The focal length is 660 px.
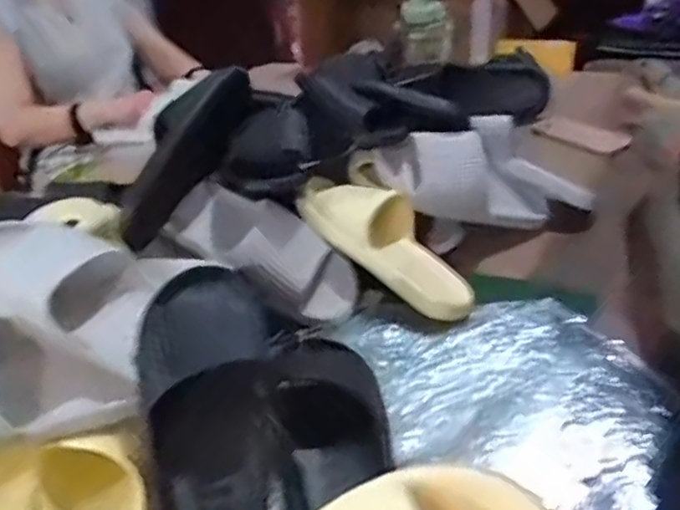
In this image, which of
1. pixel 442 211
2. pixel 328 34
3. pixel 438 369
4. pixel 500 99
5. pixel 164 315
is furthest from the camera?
pixel 328 34

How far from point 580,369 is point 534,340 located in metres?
0.06

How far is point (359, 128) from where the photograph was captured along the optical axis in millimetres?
840

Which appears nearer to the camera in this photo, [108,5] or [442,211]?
[442,211]

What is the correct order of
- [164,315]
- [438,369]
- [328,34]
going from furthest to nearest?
[328,34] > [438,369] > [164,315]

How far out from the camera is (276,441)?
0.54m

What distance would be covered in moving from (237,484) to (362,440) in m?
0.11

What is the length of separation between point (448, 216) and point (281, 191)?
239mm

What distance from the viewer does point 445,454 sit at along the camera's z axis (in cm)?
57.4

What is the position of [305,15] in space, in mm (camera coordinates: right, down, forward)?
(-89, -621, 1715)

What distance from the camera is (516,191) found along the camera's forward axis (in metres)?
0.91

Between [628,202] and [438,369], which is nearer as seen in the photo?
[438,369]

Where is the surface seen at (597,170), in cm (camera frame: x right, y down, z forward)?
(45.9, -15.1, 117.8)

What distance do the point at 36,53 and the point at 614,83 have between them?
1.17 meters

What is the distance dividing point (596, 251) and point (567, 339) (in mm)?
244

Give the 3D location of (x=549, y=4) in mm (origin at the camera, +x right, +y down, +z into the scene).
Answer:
(758, -908, 2397)

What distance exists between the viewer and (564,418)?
1.921 feet

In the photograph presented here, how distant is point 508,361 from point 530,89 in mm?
566

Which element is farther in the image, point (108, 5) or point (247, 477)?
point (108, 5)

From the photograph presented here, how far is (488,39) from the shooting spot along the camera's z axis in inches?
62.27

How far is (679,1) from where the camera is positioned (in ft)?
8.01

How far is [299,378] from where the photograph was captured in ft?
1.85

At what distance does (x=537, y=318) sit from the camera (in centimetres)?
71.0
